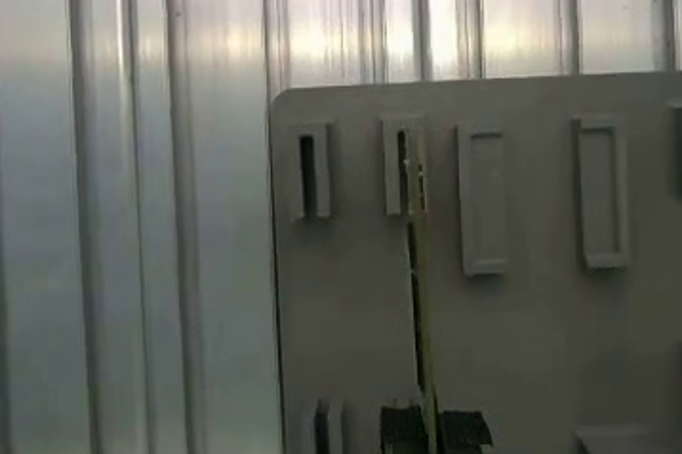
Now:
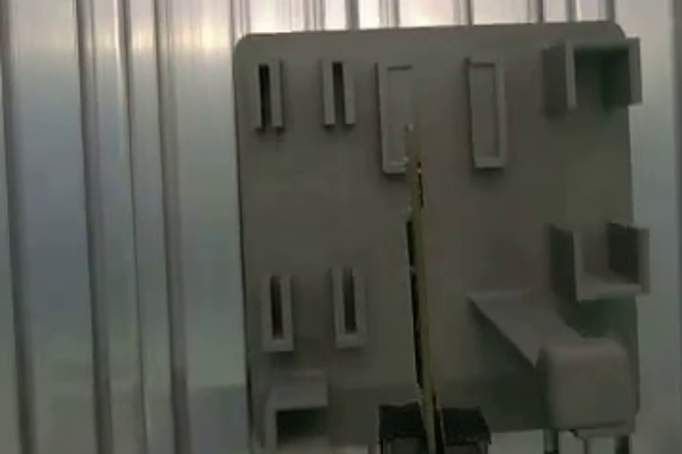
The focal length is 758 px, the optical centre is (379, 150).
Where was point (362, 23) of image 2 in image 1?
[436, 71]
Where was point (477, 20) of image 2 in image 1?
[586, 63]
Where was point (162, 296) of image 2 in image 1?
[179, 423]
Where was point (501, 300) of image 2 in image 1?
[620, 442]
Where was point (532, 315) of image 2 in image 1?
out of view
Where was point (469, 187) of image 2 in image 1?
[577, 290]
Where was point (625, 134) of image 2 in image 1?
out of view
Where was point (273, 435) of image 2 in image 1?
out of view
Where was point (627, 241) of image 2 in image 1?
out of view
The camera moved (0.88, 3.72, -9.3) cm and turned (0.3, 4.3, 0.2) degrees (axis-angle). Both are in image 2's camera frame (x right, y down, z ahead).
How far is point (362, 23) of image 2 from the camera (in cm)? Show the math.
Same point in image 1: (436, 71)
Lens distortion: small
Without the rotation = (436, 71) rotated by (-0.3, -4.3, -0.2) degrees = (379, 75)
Shift in y = 75 − 23 = 52 px
Pixels from centre = 75 − 150 = -75 px
Depth = (focal length × move down − pixels from centre × move ahead) / shift = (758 × 3.72 − (-75) × (-9.3)) / 52 = (2819.76 − 697.5) / 52 = 2122.26 / 52 = 40.8 cm
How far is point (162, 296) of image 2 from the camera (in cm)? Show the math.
Same point in image 1: (179, 423)
Lens distortion: small
Without the rotation = (179, 423) rotated by (-0.3, -4.3, -0.2) degrees = (117, 435)
Shift in y = 435 − 296 = 139 px
Pixels from centre = 435 − 150 = 285 px
Depth = (focal length × move down − pixels from centre × move ahead) / shift = (758 × 3.72 − 285 × (-9.3)) / 139 = (2819.76 − (-2650.5)) / 139 = 5470.26 / 139 = 39.4 cm
